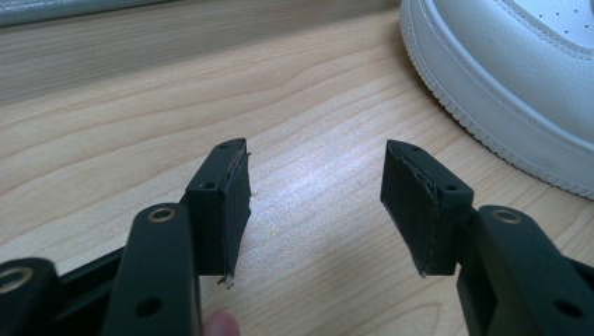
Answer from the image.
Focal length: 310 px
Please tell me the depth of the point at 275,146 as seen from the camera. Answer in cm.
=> About 13.9 cm.
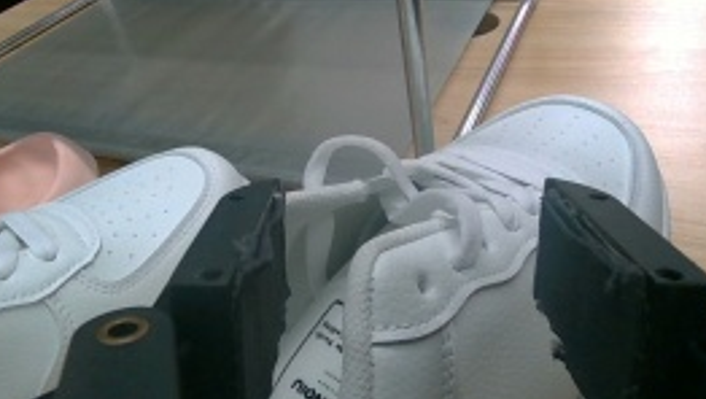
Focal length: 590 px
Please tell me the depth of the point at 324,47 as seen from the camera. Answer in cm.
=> About 45.0 cm.
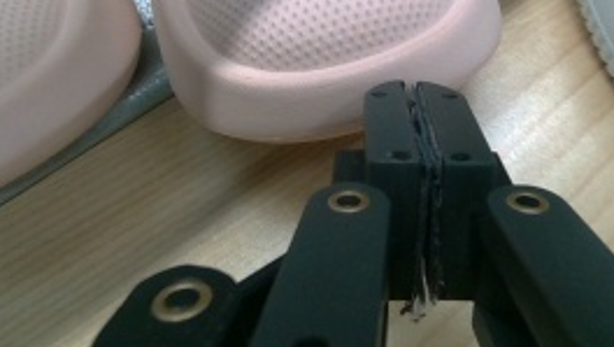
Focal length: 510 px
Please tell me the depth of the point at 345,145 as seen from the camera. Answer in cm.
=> About 14.1 cm.
